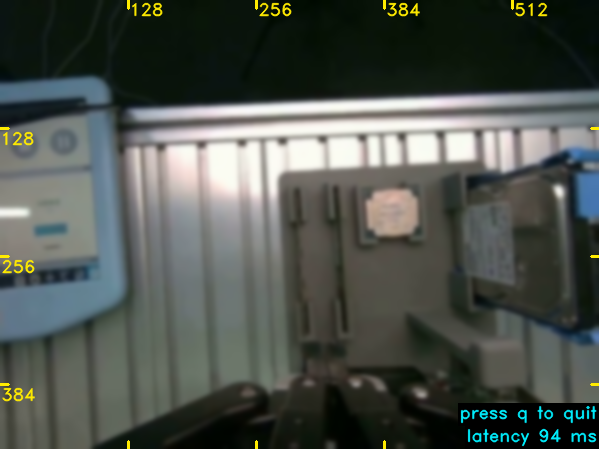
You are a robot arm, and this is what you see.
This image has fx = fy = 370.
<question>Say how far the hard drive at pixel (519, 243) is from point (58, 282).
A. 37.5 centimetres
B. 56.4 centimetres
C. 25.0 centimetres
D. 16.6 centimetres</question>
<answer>A. 37.5 centimetres</answer>
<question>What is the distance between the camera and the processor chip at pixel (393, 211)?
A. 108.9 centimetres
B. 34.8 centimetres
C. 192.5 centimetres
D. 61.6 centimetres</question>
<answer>B. 34.8 centimetres</answer>
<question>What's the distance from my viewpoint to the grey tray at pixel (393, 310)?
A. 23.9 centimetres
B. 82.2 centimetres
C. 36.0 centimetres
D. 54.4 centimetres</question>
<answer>C. 36.0 centimetres</answer>
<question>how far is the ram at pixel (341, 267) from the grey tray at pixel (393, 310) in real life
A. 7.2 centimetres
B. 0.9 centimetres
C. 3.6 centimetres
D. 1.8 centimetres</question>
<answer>A. 7.2 centimetres</answer>
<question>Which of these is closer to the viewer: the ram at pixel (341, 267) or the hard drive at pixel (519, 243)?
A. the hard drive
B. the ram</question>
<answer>A. the hard drive</answer>
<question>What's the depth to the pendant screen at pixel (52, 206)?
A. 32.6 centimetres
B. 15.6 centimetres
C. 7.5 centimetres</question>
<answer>A. 32.6 centimetres</answer>
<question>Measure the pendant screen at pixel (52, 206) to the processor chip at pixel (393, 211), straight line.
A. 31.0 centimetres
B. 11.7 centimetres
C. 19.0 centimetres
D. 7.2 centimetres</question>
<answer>A. 31.0 centimetres</answer>
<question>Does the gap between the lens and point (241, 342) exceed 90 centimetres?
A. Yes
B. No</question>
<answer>B. No</answer>
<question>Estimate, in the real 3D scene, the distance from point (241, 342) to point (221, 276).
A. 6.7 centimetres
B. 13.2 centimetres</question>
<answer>A. 6.7 centimetres</answer>
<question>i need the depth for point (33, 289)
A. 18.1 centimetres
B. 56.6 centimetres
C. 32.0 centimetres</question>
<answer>C. 32.0 centimetres</answer>
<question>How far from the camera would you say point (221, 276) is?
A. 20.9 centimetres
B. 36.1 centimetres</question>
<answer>B. 36.1 centimetres</answer>
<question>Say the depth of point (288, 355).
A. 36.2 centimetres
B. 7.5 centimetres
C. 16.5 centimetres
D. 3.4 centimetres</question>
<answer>A. 36.2 centimetres</answer>
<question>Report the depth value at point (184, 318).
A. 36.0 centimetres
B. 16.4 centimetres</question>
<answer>A. 36.0 centimetres</answer>
